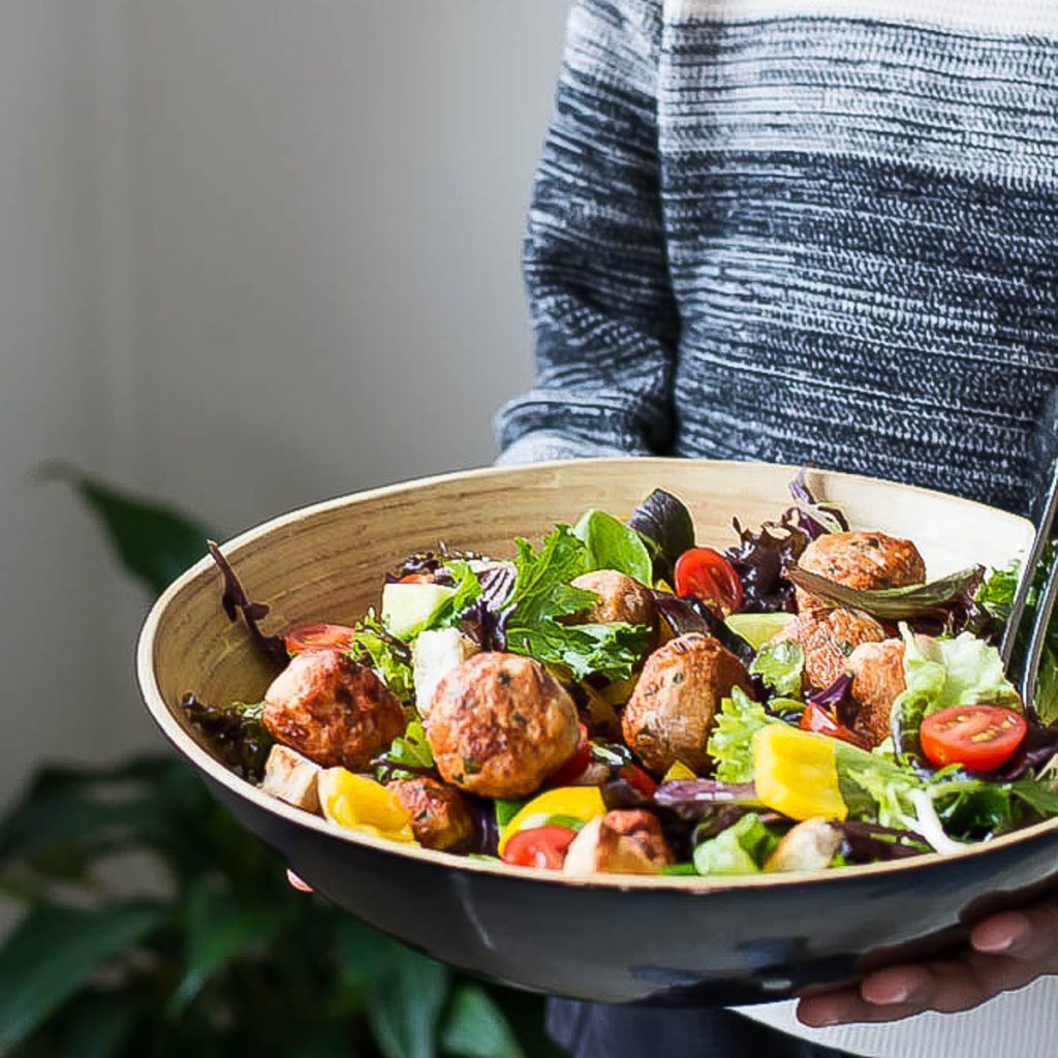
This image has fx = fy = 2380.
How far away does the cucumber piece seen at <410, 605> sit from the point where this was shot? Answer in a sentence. The cucumber piece seen at <410, 605> lies at roughly 72.8 cm from the camera.
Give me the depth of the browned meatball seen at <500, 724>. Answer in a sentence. The browned meatball seen at <500, 724> has a depth from the camera of 62.8 cm.
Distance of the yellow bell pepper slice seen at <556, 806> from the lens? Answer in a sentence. By my estimate, the yellow bell pepper slice seen at <556, 806> is 62.8 cm from the camera.
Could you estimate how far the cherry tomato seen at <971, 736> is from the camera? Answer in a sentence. Relative to the camera, the cherry tomato seen at <971, 736> sits at a depth of 64.0 cm.
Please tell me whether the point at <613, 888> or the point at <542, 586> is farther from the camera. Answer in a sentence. Between the point at <613, 888> and the point at <542, 586>, the object deeper in the scene is the point at <542, 586>.
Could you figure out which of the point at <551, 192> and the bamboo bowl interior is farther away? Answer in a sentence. Between the point at <551, 192> and the bamboo bowl interior, the more distant from the lens is the point at <551, 192>.
